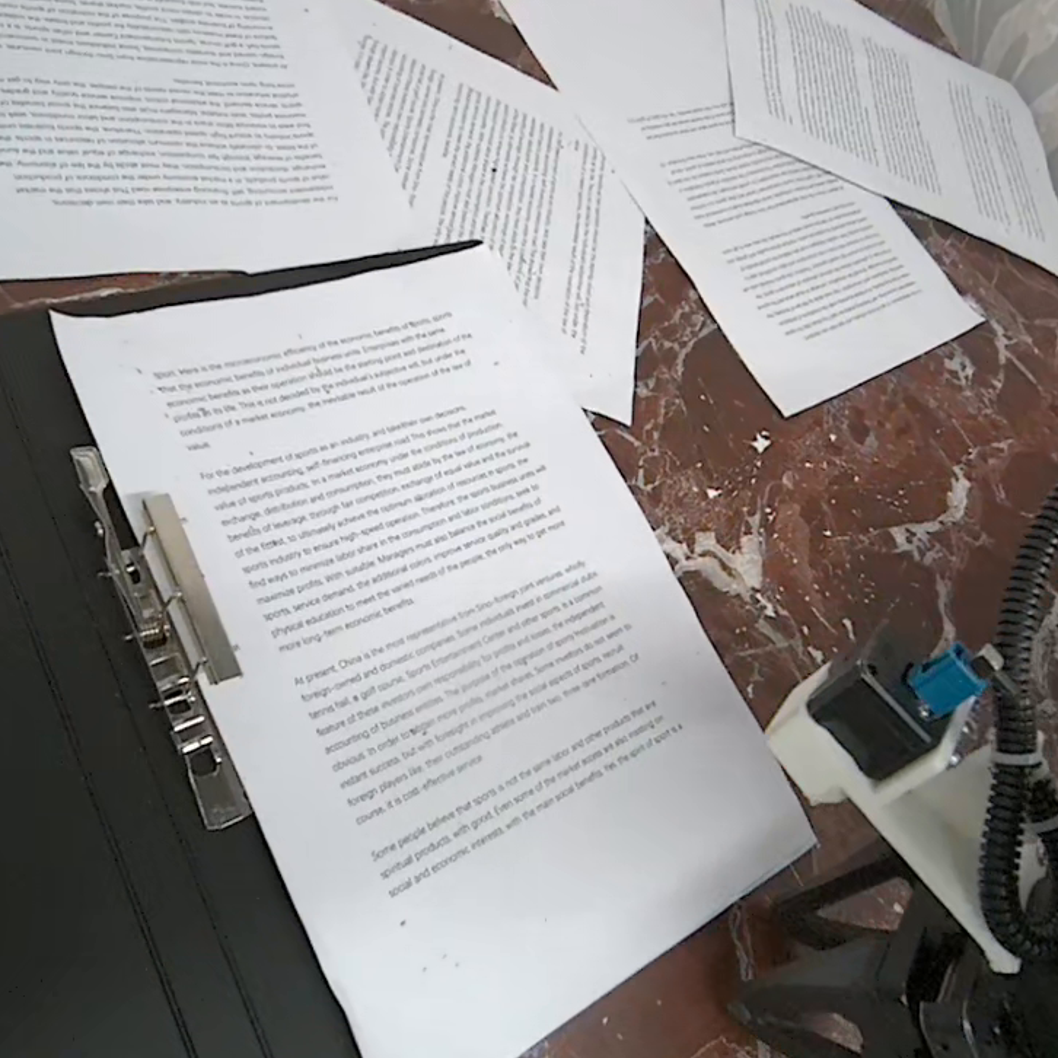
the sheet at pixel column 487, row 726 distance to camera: 38 cm
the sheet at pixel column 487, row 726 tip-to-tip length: 30 cm
